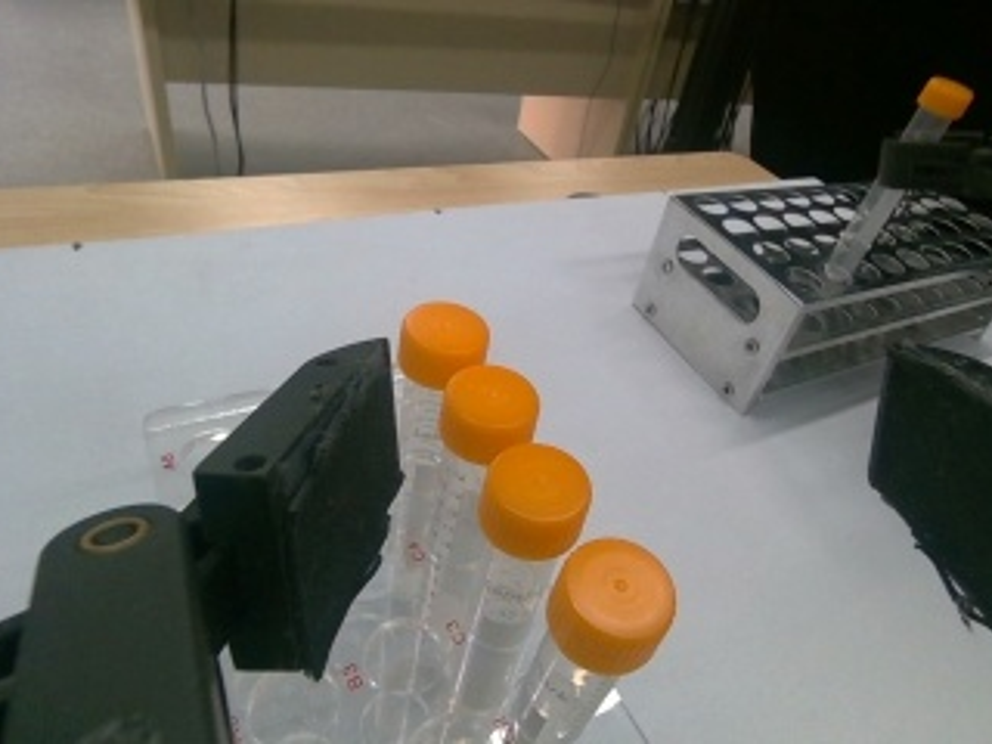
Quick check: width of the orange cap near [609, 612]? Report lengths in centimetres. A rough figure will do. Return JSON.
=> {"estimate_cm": 2}
